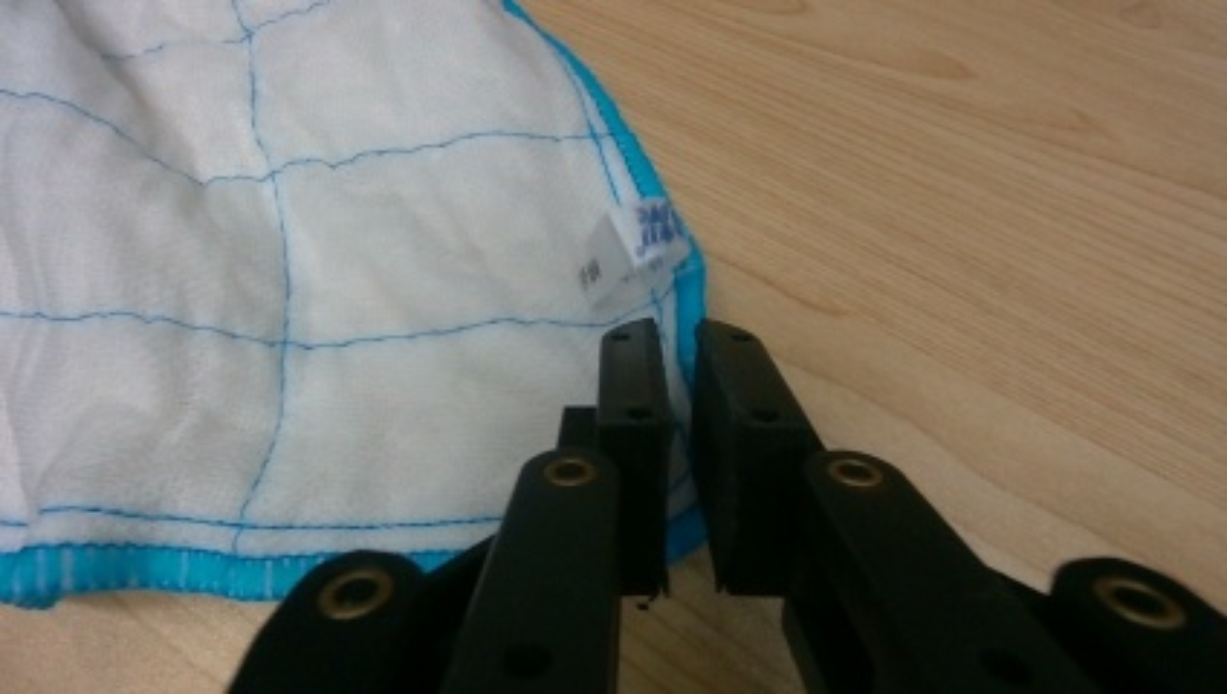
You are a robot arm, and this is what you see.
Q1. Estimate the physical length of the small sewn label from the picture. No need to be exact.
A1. approx. 2 cm

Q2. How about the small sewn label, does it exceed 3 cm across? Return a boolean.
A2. false

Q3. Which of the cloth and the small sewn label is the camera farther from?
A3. the cloth

